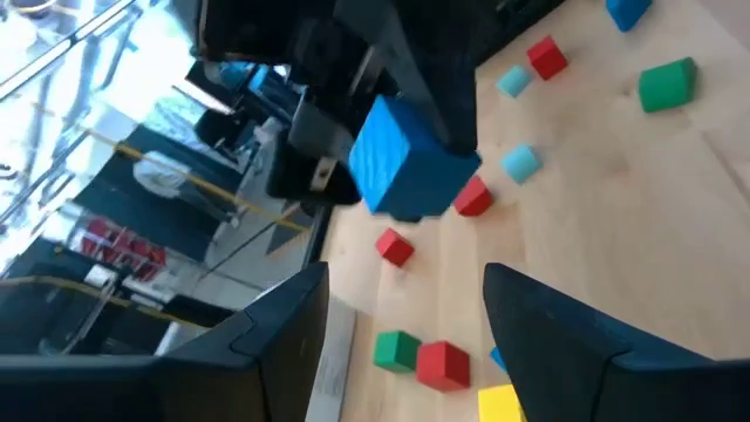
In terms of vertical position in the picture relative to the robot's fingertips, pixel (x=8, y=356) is further down.
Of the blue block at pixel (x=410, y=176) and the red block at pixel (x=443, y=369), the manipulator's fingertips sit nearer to the blue block.
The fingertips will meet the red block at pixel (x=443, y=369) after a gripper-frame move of 3.9 cm right, 15.0 cm down and 13.0 cm forward.
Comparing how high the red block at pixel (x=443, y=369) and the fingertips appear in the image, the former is lower.
